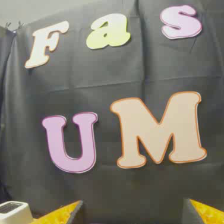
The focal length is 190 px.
Depth estimate for pixel (208, 1), please.
~0.746 m
distance from pixel (173, 68) to pixel (193, 51)?
~0.127 m
Tell me how far into the scene pixel (193, 51) sits, measured from the camera.
~0.729 m
Can you tell how far pixel (173, 68) is from the camera?
~0.744 m
Estimate how far from the lens pixel (107, 185) is.
~0.754 m
From this vantage point, how far off is pixel (175, 79)?
~0.732 m
For this image, determine the depth of pixel (49, 24).
~1.079 m
